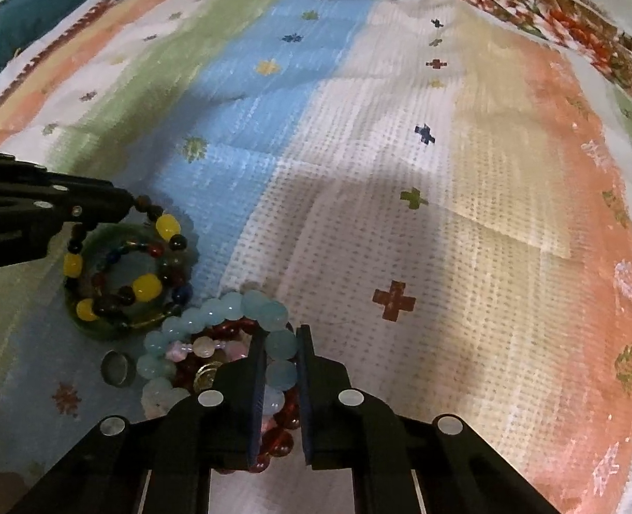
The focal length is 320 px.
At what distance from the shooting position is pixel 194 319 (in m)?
0.135

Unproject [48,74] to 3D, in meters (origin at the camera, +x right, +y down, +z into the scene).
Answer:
(-0.386, -0.278, 0.286)

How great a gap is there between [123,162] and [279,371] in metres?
0.189

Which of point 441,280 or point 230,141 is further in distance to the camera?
point 230,141

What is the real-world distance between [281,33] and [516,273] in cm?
30.1

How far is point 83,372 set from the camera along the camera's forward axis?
132 mm

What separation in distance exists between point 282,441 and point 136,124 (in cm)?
24.9

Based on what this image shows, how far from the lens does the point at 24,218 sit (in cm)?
6.5

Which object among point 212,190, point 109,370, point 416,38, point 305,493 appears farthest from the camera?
point 416,38

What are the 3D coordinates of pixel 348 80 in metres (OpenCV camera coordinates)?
(0.028, -0.136, 0.220)

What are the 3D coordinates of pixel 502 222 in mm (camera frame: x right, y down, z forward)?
(113, -21, 169)

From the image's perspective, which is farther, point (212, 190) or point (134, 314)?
point (212, 190)

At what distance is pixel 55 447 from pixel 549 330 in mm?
288

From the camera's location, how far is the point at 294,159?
0.613 ft

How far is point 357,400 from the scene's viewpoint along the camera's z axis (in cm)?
7.8

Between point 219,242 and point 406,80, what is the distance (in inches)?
7.76

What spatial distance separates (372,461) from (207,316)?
3.93 inches

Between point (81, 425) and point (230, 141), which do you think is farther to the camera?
point (230, 141)

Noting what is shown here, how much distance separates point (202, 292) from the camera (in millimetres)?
154

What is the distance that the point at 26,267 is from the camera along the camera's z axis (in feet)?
0.515

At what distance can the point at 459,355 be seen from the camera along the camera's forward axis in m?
0.137

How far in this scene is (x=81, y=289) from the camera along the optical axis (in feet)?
0.506

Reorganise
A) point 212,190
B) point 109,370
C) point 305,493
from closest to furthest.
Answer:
point 305,493 → point 109,370 → point 212,190
